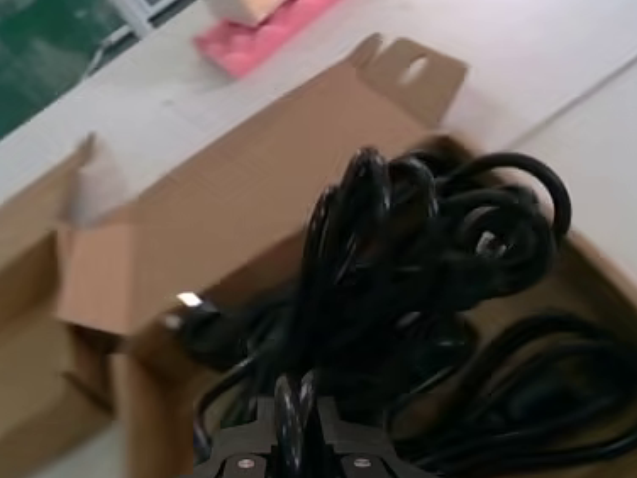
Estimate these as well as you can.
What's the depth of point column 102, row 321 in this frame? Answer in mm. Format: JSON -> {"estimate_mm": 425}
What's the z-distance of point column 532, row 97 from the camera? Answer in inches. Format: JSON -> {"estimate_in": 17.3}
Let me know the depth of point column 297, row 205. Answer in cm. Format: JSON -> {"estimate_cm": 42.3}
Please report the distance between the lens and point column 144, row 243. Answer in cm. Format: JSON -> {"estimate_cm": 51.0}
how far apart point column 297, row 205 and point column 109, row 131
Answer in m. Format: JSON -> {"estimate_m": 0.389}
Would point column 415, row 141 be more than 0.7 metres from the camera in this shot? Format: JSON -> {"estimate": false}
